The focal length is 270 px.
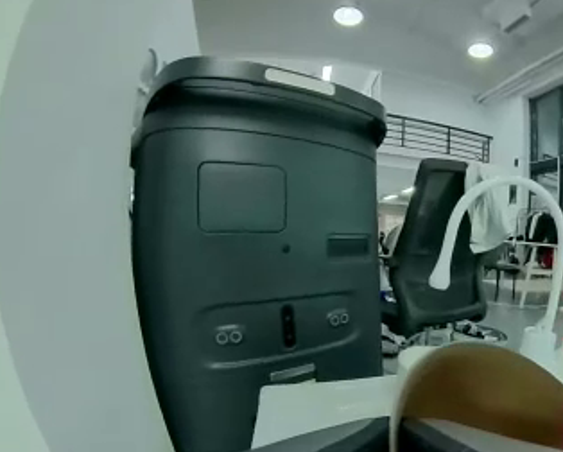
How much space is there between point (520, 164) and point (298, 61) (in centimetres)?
564.8

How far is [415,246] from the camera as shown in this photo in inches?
34.29

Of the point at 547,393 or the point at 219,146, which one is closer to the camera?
the point at 547,393

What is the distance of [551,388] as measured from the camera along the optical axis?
0.236 feet

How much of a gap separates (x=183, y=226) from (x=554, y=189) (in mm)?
7320

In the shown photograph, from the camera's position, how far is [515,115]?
5.12 m

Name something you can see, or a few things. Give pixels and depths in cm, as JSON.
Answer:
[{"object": "bowl", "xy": [492, 377], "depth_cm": 9.1}]

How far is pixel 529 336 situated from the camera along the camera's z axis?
286 mm

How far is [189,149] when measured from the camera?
20.41 inches

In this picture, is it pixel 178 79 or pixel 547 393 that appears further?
pixel 178 79

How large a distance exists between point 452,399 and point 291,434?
274 millimetres

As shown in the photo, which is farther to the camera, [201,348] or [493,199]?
[493,199]

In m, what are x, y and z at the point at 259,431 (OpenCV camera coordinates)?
(-0.048, 0.252, 0.298)

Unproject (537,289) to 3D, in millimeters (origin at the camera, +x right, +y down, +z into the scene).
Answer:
(3382, 728, 2508)

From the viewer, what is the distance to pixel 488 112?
19.289 ft

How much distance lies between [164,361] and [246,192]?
13.92 inches

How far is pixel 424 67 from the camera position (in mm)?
5617

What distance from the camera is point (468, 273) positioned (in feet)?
3.10
